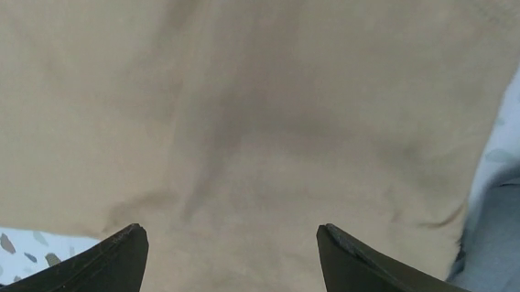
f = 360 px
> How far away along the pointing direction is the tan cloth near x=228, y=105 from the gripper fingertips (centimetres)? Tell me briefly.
About 8 cm along the axis.
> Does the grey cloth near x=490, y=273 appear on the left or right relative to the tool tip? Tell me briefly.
It's right for the grey cloth near x=490, y=273.
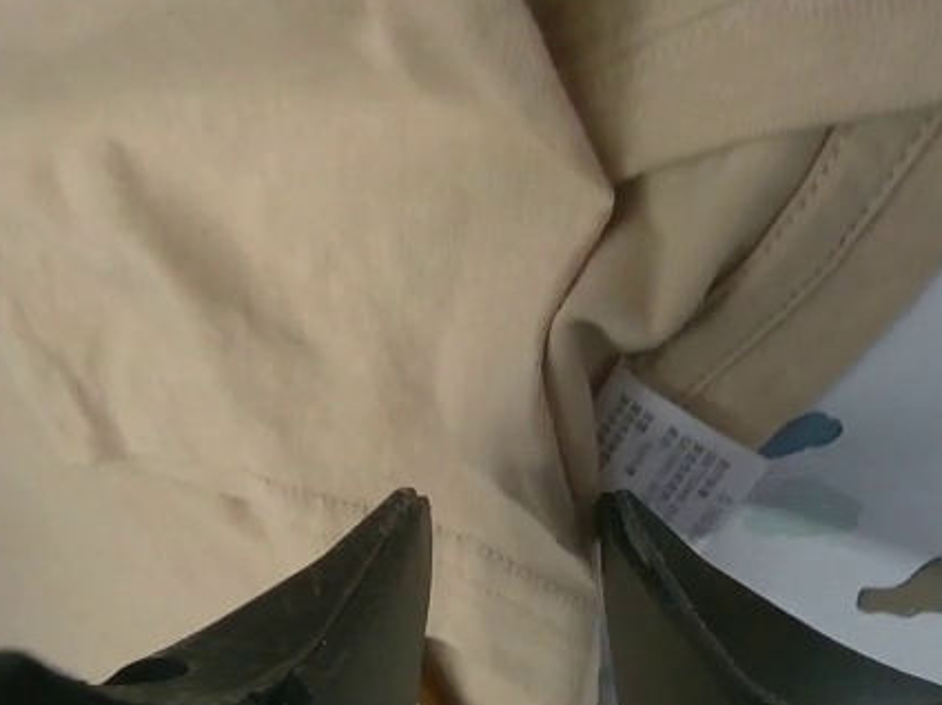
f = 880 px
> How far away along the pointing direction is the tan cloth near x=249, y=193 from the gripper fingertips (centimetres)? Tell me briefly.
About 5 cm along the axis.
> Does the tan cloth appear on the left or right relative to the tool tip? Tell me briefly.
It's left for the tan cloth.
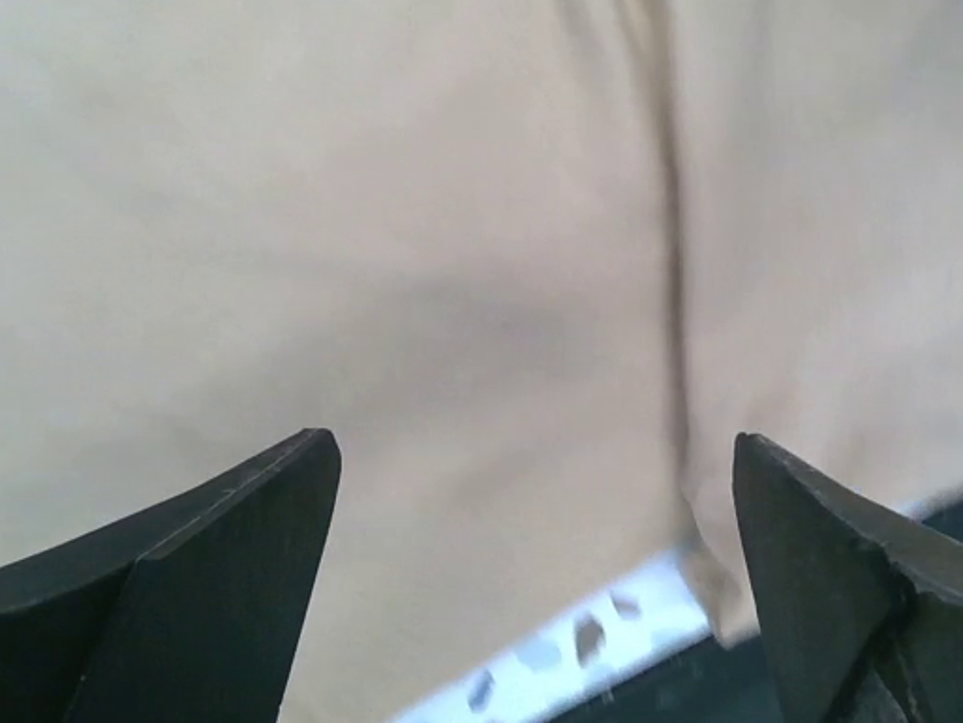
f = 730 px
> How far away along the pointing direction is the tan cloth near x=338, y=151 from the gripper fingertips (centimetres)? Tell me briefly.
About 12 cm along the axis.
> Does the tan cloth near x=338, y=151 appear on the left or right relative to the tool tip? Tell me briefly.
It's left for the tan cloth near x=338, y=151.
